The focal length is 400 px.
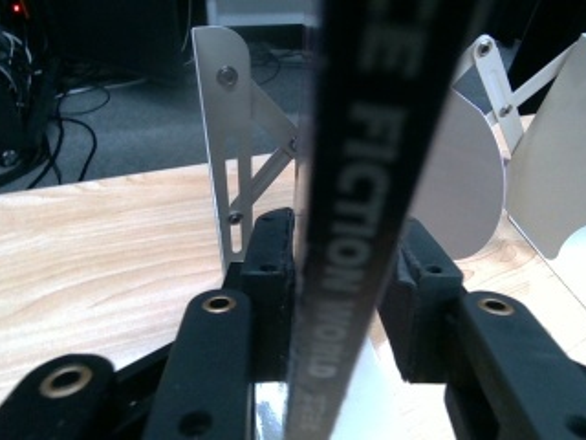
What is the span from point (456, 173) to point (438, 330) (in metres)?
0.119

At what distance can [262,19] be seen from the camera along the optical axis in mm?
1692

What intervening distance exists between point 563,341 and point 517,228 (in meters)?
0.102

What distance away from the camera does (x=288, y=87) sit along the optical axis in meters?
1.816

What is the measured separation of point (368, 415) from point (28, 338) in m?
0.212

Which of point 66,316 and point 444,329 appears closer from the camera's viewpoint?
point 444,329

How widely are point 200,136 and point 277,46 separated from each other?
902 mm

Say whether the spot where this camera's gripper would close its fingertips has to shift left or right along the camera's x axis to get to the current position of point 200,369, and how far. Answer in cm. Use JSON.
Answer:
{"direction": "left", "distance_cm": 2.3}

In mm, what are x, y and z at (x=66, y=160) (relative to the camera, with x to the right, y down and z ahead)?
(-777, -205, 1364)

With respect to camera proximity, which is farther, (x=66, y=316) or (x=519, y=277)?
(x=519, y=277)

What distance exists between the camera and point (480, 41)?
22.4 cm

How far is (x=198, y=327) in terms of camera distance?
65mm

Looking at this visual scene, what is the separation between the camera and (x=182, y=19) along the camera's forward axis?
1585mm

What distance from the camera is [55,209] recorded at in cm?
32.0

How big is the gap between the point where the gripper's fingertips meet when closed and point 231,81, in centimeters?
10.6

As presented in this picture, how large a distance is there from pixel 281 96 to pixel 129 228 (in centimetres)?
155.0

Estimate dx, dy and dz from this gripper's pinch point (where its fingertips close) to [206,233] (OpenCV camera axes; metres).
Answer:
(-0.078, 0.003, 0.199)

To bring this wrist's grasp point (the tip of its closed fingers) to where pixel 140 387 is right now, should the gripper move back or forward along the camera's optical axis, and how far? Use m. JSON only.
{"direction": "back", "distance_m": 0.048}

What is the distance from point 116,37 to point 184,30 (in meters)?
0.259

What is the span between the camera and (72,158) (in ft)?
4.500

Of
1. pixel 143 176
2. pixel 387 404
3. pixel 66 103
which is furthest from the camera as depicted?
pixel 66 103

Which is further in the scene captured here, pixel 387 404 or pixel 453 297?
pixel 387 404

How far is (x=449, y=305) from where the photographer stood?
0.079 meters

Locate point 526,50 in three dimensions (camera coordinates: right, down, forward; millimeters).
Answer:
(753, -546, 1268)

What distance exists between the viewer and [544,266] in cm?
30.8

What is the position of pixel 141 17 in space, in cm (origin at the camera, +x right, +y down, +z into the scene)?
(-54.5, -73.0, 142.9)

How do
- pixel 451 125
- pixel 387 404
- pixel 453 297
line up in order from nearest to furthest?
pixel 453 297, pixel 451 125, pixel 387 404
